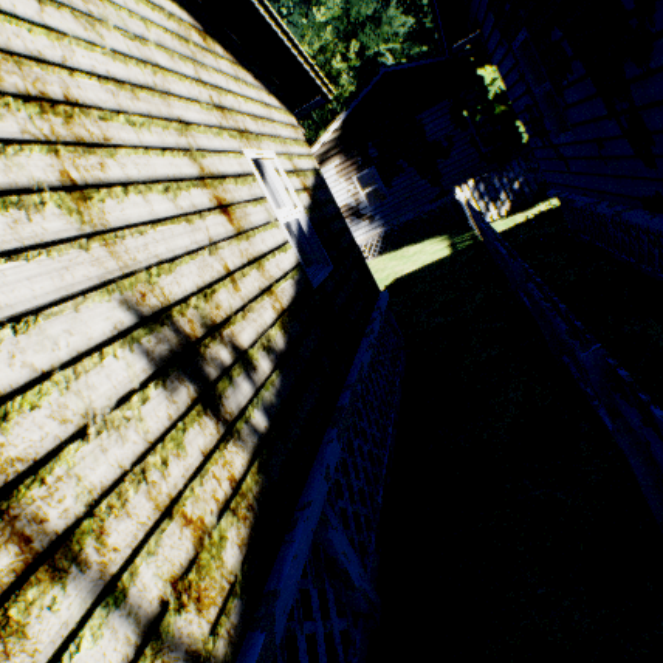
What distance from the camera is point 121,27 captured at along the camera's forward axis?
11.2 feet

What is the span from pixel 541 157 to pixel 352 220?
12.6 m

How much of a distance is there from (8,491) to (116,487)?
1.47 feet

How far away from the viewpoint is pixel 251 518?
2.72m

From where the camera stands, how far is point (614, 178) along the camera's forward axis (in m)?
5.79

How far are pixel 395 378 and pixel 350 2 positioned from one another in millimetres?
52950

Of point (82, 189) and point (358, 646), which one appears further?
point (358, 646)

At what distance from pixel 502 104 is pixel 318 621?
14.4 meters

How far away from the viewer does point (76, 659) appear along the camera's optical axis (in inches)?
64.1

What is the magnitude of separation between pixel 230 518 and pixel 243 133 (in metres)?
3.90

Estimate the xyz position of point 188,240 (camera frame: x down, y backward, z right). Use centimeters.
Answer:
(-60, -315, -95)

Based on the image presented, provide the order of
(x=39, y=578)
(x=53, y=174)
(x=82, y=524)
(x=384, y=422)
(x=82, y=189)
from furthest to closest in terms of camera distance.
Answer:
1. (x=384, y=422)
2. (x=82, y=189)
3. (x=53, y=174)
4. (x=82, y=524)
5. (x=39, y=578)

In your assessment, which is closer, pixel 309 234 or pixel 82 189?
pixel 82 189

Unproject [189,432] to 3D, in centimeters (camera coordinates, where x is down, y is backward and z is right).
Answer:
(49, -250, -71)

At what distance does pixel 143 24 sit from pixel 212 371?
3.04m

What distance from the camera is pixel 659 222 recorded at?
190 inches

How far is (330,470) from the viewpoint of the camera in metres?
3.56

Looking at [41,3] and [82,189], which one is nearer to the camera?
[82,189]

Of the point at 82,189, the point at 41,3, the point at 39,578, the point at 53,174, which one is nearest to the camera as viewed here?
the point at 39,578

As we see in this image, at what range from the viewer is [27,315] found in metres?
1.85

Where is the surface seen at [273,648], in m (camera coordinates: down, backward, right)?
(1.37, -2.34, -0.27)

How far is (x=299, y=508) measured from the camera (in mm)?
3146

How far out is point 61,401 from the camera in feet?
6.14
